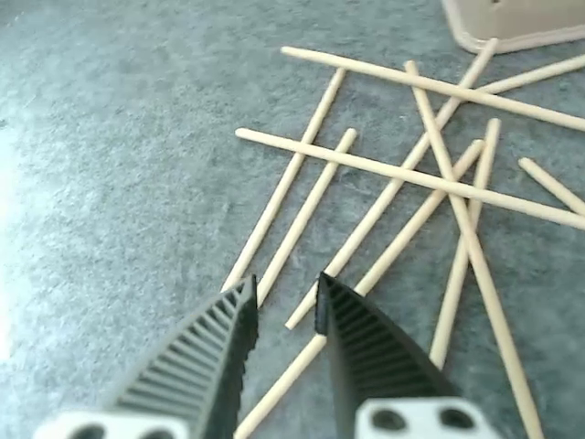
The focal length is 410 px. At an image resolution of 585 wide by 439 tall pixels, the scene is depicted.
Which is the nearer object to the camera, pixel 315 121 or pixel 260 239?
pixel 260 239

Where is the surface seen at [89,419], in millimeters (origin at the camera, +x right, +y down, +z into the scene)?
(-36, 35, 73)

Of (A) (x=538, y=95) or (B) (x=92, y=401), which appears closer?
(B) (x=92, y=401)

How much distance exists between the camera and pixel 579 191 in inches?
7.63

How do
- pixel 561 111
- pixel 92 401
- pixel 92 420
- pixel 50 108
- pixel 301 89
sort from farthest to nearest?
pixel 50 108 → pixel 301 89 → pixel 561 111 → pixel 92 401 → pixel 92 420

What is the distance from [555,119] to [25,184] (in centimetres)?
30.3

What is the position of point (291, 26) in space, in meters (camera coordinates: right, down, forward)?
(0.000, -0.129, 0.275)

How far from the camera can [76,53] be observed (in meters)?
0.30

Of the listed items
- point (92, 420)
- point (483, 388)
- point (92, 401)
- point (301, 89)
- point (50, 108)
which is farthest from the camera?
point (50, 108)

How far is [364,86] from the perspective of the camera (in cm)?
24.3

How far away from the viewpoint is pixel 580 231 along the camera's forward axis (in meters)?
0.19

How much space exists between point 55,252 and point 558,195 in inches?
10.26

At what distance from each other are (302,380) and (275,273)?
0.05 meters

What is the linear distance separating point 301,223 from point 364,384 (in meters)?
0.13

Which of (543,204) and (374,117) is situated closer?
(543,204)

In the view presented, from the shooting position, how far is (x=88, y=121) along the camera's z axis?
0.890 ft

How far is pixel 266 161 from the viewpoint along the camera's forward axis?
233 millimetres

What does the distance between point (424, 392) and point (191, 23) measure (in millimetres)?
289

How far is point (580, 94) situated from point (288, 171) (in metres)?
0.16

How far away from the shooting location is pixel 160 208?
232 mm

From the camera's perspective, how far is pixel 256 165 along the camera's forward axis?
9.14 inches

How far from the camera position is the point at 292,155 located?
23.1 cm

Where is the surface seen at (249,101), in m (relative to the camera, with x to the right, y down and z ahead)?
(-0.026, -0.073, 0.254)
